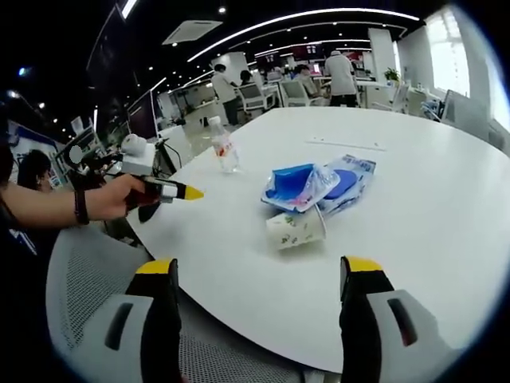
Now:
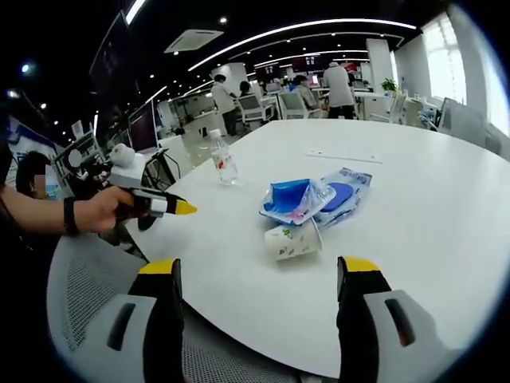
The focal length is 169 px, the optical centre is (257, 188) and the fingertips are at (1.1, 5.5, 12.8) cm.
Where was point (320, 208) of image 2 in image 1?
[324, 195]
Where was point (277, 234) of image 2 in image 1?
[280, 222]
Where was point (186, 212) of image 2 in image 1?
[193, 197]
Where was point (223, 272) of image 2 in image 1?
[225, 260]
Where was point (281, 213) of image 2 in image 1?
[284, 200]
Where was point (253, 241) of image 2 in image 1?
[254, 229]
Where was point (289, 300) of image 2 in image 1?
[292, 290]
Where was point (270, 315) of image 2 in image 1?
[272, 306]
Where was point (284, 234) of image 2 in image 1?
[286, 221]
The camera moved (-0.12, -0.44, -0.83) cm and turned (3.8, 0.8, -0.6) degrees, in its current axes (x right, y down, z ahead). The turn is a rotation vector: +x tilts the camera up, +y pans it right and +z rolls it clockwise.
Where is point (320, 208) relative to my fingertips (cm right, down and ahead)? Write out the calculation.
Match in image 1: (324, 195)
Lens distortion: small
Corrected for the turn = (324, 195) rotated by (-3.8, -0.8, 0.6) degrees = (321, 207)
Shift in x = 321 - 320 = 1 px, too small to triangulate
Estimated depth: about 24.2 cm
Right of the camera: about 9.5 cm
Down from the camera: about 3.0 cm
From the fingertips = (right, down, depth) - fingertips = (9.5, 3.0, 24.2) - (1.1, 5.5, 12.8) = (8.4, -2.5, 11.4) cm
If I closed now, would that point be between the fingertips? no
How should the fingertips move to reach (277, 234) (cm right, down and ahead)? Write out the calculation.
Match in image 1: (280, 222)
Lens distortion: small
Corrected for the turn = (280, 222) rotated by (-3.8, -0.8, 0.6) degrees = (278, 234)
Shift in x = 278 - 277 = 1 px, too small to triangulate
Estimated depth: about 24.6 cm
Right of the camera: about 3.0 cm
Down from the camera: about 7.0 cm
From the fingertips = (right, down, depth) - fingertips = (3.0, 7.0, 24.6) - (1.1, 5.5, 12.8) = (1.9, 1.5, 11.8) cm
If I closed now, would that point be between the fingertips? no
